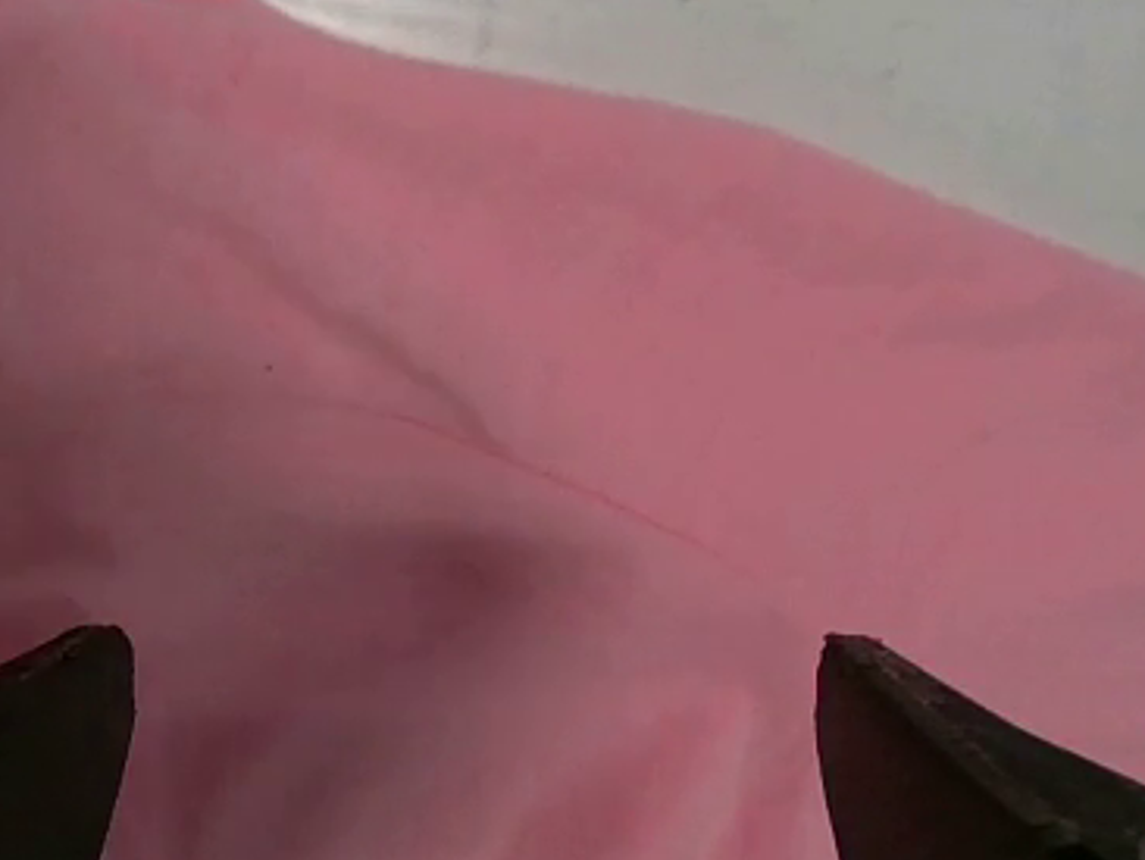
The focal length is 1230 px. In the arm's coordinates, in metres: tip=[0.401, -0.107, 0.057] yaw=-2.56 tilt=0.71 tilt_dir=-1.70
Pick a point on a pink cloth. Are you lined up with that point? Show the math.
Pink cloth: pixel (477, 423)
Spot straight below the gripper: (346, 549)
Gap right in the picture ≈ 0.023 m
Gap up in the picture ≈ 0.016 m
Picture right, in the arm's axes = (cos(yaw), sin(yaw)) = (cos(-2.56), sin(-2.56)) = (-0.836, -0.549)
Picture up, in the arm's axes = (-sin(yaw), cos(yaw)) = (0.549, -0.836)
Move = gap right × picture right + gap up × picture up = 0.023 × (-0.836, -0.549) + 0.016 × (0.549, -0.836) = (-0.010, -0.026) m
New position = tip + move = (0.401, -0.107) + (-0.010, -0.026) = (0.391, -0.133) m
Distance to move = √((-0.010)² + (-0.026)²) = 0.028 m
Lined up (within 0.02 m)? 0.028 ≥ 0.02, so no
